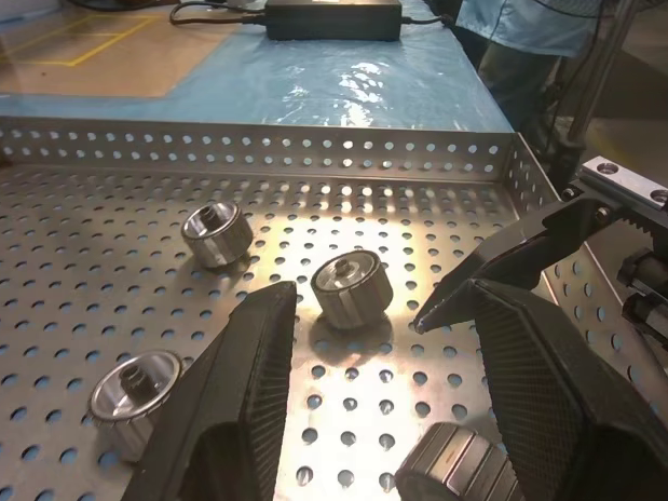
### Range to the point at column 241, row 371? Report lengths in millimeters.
67

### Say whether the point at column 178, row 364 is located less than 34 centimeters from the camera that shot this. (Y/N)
Y

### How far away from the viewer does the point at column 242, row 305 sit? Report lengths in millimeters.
89

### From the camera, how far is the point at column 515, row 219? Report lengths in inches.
11.2

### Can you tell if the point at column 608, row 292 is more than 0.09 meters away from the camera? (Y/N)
Y

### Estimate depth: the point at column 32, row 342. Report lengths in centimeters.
21.1

